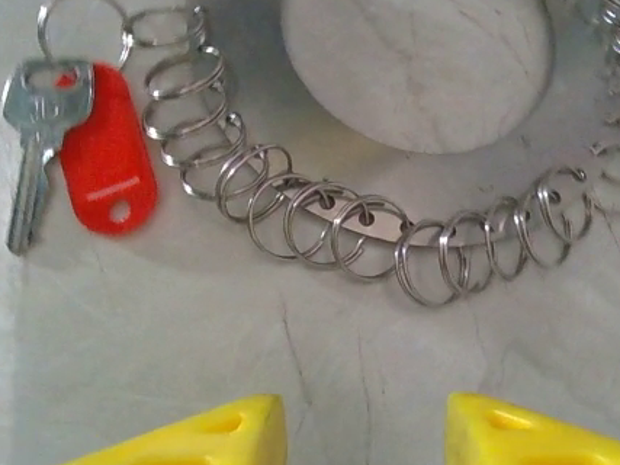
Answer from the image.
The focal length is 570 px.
To aim the arm at the key at pixel (45, 143), jog it 0.083 m to the left and 0.022 m up.
Along the gripper's pointing direction, the key at pixel (45, 143) lies ahead of the fingertips by 0.073 m.
